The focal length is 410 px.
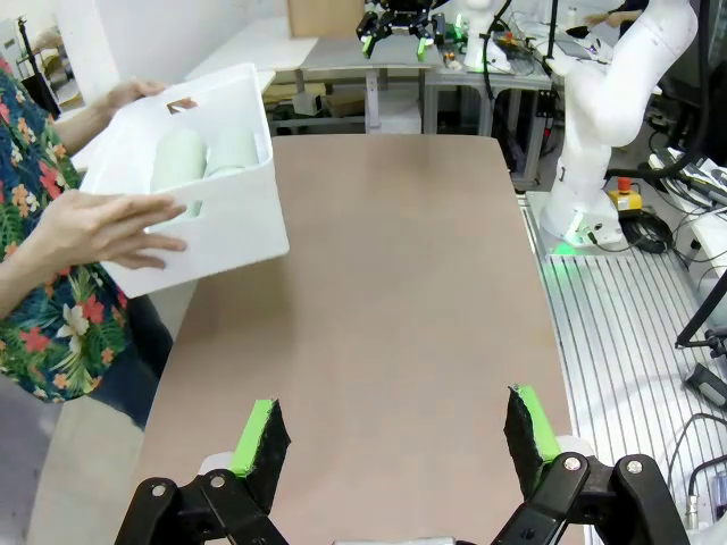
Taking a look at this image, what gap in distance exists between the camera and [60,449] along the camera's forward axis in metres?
1.37

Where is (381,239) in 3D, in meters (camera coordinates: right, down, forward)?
(0.030, -0.076, 0.749)

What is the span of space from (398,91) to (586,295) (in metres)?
1.70

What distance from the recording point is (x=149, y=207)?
35.5 centimetres

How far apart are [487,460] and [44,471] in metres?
1.89

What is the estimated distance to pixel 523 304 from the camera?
0.63 meters

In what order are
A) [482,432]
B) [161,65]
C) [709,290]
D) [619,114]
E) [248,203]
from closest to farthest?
1. [248,203]
2. [482,432]
3. [619,114]
4. [709,290]
5. [161,65]

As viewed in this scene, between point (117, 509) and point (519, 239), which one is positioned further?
point (117, 509)

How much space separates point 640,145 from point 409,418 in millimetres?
3182

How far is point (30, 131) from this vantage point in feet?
1.43

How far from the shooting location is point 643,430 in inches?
23.26

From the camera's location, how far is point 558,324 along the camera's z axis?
30.14 inches

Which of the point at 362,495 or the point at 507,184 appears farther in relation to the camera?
the point at 507,184

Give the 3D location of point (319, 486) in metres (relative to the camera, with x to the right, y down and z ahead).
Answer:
(-0.056, 0.256, 0.466)

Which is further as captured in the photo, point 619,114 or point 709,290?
point 709,290

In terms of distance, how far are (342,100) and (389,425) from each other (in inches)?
77.75

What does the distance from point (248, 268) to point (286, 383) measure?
25.0 centimetres

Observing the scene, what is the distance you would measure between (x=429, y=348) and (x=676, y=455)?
0.52 metres

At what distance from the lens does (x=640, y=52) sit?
22.11 inches

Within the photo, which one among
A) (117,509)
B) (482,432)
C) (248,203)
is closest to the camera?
(248,203)

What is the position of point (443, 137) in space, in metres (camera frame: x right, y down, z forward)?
(0.198, -0.360, 0.983)

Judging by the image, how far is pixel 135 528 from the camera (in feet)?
0.23

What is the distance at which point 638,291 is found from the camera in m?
0.80
